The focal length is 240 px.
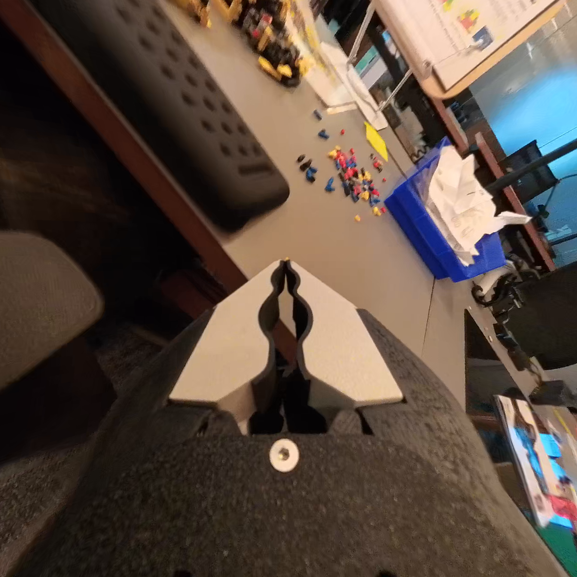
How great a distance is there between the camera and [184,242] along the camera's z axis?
28.3 centimetres

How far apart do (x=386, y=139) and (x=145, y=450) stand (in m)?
0.761

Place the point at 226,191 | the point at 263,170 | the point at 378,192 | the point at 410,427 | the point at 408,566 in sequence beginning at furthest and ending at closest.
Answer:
the point at 378,192 > the point at 263,170 > the point at 226,191 > the point at 410,427 > the point at 408,566

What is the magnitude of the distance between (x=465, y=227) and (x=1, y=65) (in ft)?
1.936

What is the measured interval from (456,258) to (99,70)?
49.5cm

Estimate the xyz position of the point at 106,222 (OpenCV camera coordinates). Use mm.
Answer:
(-161, -59, 214)

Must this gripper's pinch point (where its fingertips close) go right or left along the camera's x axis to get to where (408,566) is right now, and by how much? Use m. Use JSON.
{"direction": "right", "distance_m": 0.019}

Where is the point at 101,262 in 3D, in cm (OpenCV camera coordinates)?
(-16.6, -2.3, 21.5)

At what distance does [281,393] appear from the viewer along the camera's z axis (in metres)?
0.204

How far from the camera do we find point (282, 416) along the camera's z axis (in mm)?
198

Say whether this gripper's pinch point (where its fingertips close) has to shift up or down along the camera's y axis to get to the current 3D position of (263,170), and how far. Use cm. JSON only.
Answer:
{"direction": "up", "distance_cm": 9.1}

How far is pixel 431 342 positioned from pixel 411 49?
0.543m

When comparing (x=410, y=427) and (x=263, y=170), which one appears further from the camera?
(x=263, y=170)

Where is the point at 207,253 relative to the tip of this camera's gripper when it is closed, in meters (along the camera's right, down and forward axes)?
(-0.065, -0.013, 0.044)

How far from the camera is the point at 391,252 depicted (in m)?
0.383

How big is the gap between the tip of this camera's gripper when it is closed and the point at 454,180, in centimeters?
47.0

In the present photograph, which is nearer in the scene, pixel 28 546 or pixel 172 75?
pixel 172 75

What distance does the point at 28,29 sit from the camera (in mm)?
164

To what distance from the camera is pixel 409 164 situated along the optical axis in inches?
26.87

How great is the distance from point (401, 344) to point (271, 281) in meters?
0.060

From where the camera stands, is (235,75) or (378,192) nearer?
(235,75)

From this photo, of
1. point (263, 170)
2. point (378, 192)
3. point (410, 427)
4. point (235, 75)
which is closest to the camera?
point (410, 427)

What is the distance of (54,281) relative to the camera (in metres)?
0.136

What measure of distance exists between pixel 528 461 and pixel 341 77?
83.6 centimetres

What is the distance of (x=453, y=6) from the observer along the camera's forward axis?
43.5 cm

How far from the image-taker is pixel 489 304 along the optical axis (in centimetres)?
61.3

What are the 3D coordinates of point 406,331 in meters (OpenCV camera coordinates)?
(0.156, 0.057, 0.320)
